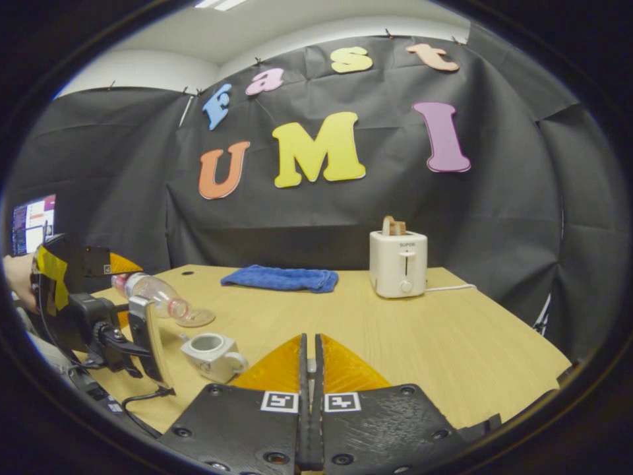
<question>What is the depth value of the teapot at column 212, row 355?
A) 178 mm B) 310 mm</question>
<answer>A</answer>
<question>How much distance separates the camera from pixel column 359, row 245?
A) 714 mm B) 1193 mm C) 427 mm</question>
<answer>A</answer>
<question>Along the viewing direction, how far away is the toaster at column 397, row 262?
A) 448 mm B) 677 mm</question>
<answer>A</answer>
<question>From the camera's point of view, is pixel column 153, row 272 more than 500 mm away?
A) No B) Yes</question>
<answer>B</answer>
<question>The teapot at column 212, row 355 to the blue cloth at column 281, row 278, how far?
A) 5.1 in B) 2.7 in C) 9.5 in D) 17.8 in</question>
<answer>D</answer>
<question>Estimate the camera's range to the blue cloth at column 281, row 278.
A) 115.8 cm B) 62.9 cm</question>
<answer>B</answer>
